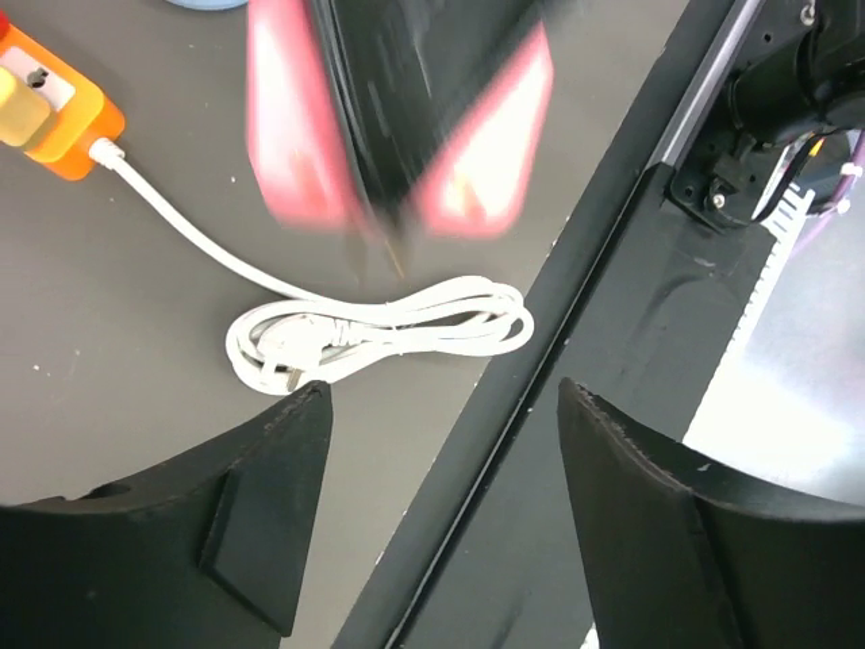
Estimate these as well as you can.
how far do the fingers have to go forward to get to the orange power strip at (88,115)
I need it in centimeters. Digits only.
16.8
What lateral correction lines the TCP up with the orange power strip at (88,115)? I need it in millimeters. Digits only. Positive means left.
180
